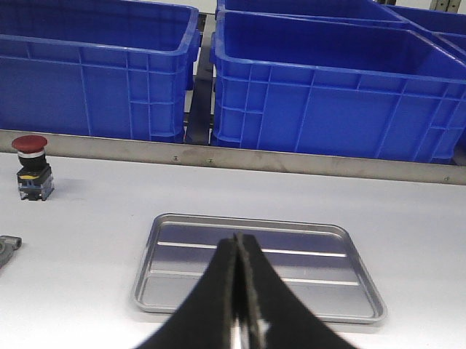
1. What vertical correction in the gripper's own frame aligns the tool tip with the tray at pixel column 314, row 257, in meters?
down: 0.168 meters
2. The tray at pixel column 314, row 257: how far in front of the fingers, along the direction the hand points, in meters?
0.247 meters
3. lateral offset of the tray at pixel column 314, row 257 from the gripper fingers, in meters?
right: 0.090 meters
